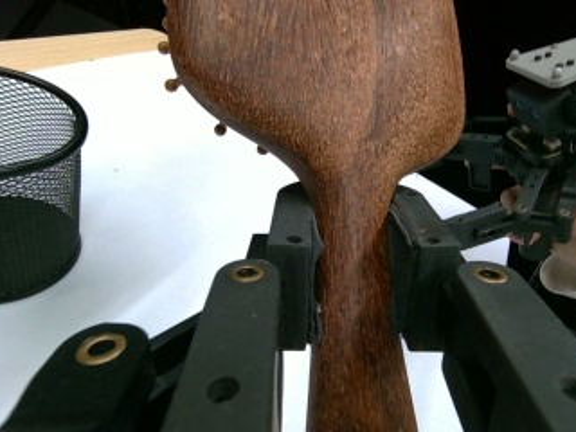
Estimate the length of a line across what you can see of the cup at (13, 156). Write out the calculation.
Physical span ≈ 12.6 cm
Edge pixels: (13, 71), (13, 299)
Span in the image = 299 − 71 = 228 px
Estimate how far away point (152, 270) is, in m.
0.268
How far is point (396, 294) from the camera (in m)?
0.084
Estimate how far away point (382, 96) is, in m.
0.094
